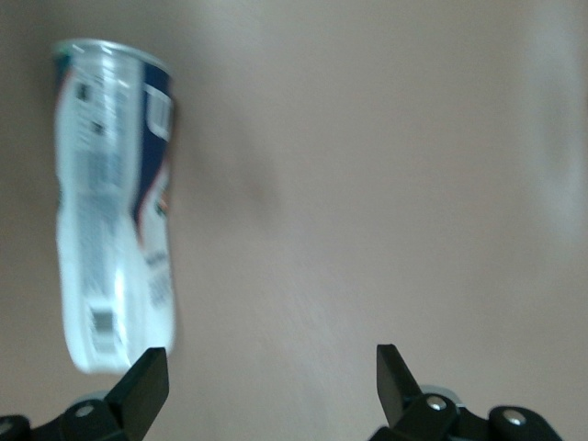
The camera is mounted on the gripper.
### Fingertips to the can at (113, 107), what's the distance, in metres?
0.176

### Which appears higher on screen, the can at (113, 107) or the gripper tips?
the can at (113, 107)

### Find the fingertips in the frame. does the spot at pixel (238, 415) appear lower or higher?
lower

